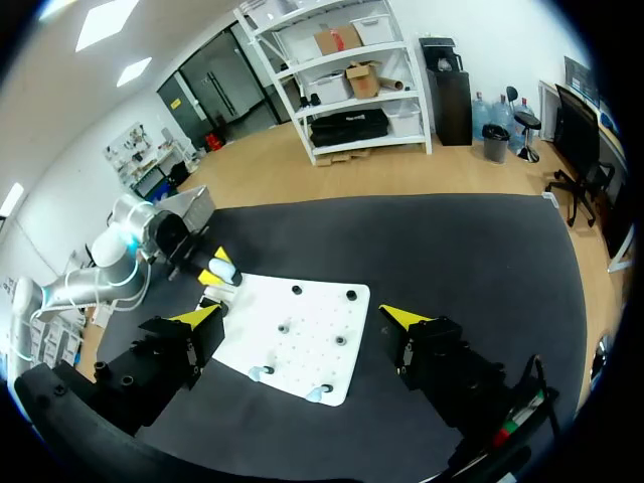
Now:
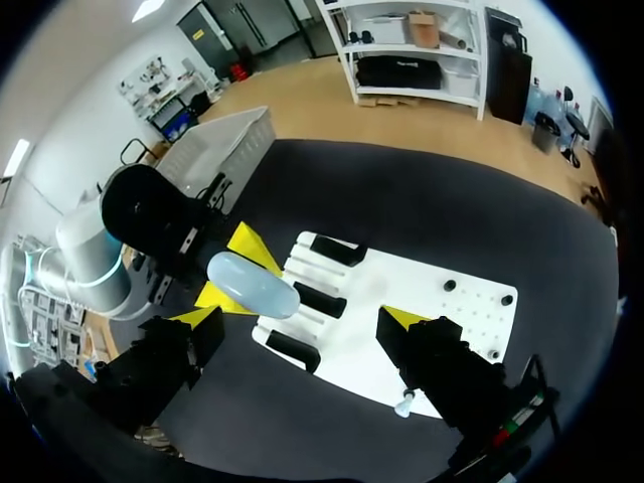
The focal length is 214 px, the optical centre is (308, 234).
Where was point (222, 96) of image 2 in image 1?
[199, 165]
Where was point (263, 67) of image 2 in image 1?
[235, 136]
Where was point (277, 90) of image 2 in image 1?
[247, 158]
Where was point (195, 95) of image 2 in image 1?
[174, 165]
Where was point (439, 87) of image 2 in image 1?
[386, 132]
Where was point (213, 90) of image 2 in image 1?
[191, 159]
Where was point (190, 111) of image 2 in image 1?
[170, 181]
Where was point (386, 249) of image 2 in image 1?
[265, 273]
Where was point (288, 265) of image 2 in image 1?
[210, 290]
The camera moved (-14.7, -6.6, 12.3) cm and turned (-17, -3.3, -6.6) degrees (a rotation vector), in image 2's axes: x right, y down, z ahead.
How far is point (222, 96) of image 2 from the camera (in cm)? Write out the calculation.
In image 1: (199, 165)
Lens distortion: too large to triangulate
Depth by eye: about 336.1 cm
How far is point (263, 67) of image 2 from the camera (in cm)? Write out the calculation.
In image 1: (235, 136)
Lens distortion: too large to triangulate
Depth by eye: about 310.4 cm
